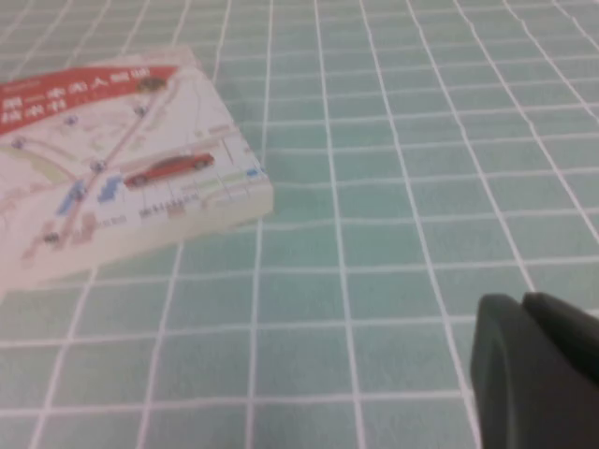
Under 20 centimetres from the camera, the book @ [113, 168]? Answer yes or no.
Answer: No.
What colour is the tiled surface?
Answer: Pale green with whitish lines
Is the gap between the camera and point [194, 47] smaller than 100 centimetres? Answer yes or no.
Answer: Yes.
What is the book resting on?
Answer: The book is on the tiled surface.
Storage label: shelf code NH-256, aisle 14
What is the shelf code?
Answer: NH-256
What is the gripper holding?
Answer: Nothing that can be seen
